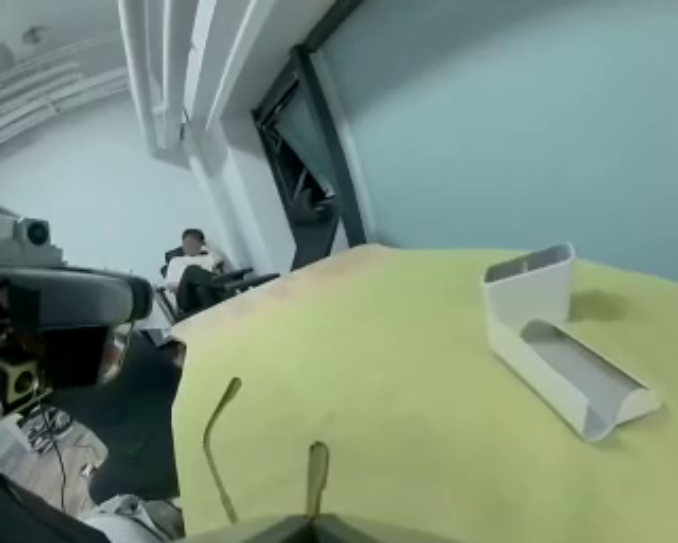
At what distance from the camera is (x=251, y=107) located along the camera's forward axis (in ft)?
7.865

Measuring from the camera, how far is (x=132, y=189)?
9.232 ft

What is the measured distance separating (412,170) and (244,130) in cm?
161.8

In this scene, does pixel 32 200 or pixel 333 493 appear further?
pixel 32 200

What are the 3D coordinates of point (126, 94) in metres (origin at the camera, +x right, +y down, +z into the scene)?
(-2.052, -1.909, 2.779)

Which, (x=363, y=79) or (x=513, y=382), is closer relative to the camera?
(x=513, y=382)

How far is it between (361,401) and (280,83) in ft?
7.075

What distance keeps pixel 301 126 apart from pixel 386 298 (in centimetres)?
190.1

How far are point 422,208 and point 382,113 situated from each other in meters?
0.474

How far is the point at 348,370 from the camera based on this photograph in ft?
1.351

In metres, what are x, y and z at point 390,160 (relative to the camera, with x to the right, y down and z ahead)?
(0.247, -0.534, 1.550)

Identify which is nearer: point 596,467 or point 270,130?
point 596,467

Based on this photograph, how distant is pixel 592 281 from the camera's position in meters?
0.476

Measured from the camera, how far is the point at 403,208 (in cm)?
161.4

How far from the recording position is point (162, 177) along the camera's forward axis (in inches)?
116.22

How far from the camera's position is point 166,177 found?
297.3cm

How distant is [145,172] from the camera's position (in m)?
2.877

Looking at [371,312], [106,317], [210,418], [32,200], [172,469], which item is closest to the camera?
[106,317]

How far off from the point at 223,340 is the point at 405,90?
1.214m

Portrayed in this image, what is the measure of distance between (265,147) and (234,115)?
1.166 feet

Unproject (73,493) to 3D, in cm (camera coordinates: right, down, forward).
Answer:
(-147.4, 113.2, 111.0)

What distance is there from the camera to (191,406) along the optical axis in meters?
0.425

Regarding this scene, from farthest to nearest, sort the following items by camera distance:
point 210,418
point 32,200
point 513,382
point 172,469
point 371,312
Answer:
1. point 32,200
2. point 172,469
3. point 371,312
4. point 210,418
5. point 513,382
